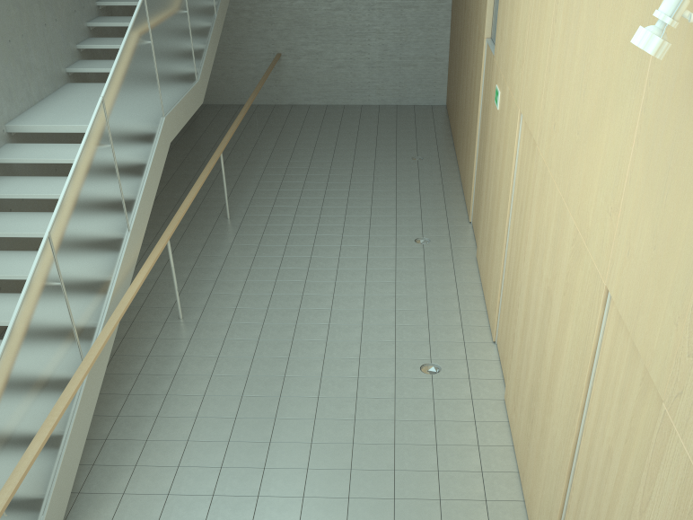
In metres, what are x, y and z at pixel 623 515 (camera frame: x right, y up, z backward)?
(1.16, -1.04, -3.01)

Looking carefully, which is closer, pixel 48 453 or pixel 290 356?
pixel 48 453

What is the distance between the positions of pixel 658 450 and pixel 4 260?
223 inches

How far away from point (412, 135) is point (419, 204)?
3.25 meters

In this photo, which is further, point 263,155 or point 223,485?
point 263,155

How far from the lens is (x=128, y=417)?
614 cm

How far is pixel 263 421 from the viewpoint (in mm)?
6050

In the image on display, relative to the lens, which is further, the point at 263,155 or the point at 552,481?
the point at 263,155

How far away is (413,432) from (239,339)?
86.1 inches

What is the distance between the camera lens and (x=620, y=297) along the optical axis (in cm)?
324

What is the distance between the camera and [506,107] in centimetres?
706

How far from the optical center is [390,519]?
16.2 ft

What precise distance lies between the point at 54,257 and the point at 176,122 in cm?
338

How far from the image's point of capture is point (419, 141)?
13.2m

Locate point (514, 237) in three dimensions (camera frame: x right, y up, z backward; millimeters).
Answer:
(1362, 168, -6402)

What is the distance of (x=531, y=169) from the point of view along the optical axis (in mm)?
5794

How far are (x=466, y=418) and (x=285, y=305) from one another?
2.59 m

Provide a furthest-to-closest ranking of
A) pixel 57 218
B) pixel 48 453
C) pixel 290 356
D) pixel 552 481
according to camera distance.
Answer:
pixel 290 356
pixel 57 218
pixel 48 453
pixel 552 481

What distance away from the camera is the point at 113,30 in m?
11.3

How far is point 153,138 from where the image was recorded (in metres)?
7.53

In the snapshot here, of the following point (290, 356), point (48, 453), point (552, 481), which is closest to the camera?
point (552, 481)

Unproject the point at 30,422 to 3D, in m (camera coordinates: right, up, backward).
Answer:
(-1.94, -0.97, -4.61)

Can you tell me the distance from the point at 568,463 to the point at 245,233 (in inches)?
253
